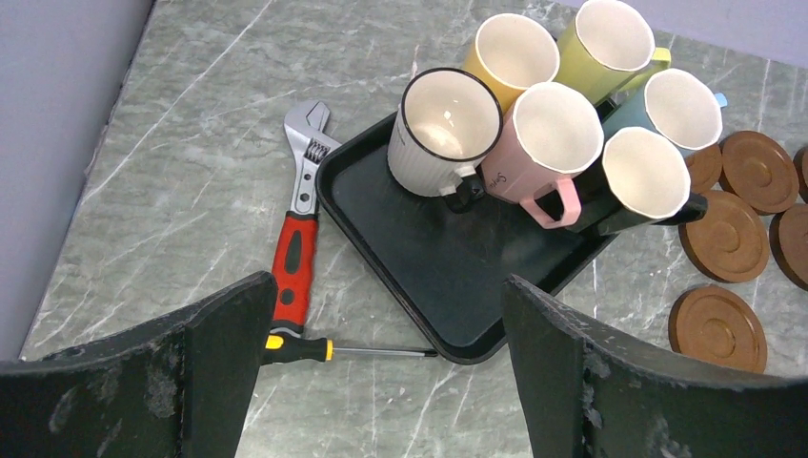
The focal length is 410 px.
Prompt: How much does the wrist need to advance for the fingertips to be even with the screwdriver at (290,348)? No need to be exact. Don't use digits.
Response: two inches

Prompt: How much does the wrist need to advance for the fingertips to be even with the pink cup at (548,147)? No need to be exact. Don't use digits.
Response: eight inches

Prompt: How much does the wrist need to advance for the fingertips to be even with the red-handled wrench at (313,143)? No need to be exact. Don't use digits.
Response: nine inches

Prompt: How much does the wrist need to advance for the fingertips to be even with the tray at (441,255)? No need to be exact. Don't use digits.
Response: six inches

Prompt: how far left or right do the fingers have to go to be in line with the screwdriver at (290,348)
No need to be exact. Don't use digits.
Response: three inches left

